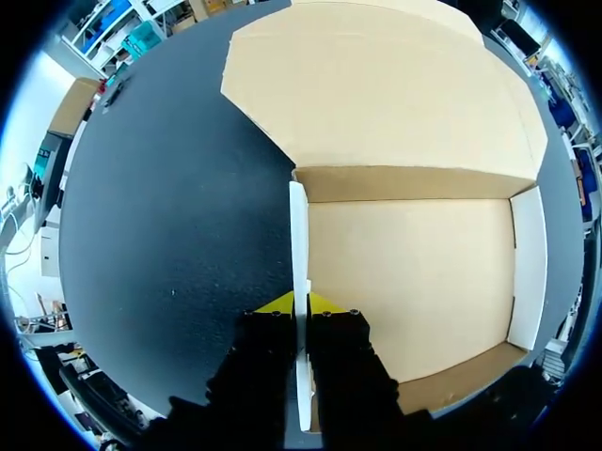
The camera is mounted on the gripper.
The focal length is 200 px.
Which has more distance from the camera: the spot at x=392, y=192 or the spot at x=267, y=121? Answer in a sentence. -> The spot at x=392, y=192, it's more distant.
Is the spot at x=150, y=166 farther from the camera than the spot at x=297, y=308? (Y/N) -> Y
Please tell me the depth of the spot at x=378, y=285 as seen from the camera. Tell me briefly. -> About 0.107m from the camera.
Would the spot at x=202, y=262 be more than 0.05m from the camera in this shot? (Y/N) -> Y
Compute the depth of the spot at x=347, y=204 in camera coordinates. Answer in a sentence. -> It's roughly 0.116m from the lens.
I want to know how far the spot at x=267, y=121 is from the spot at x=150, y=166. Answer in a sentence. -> The distance is about 0.146m.
